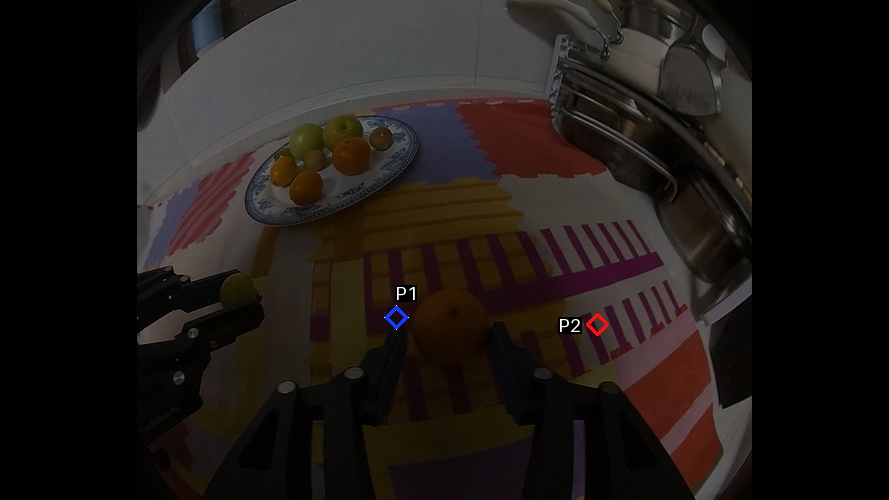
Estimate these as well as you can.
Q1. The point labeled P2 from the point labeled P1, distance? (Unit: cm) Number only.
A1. 13.9

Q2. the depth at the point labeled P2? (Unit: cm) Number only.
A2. 14.2

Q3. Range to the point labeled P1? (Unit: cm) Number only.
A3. 14.4

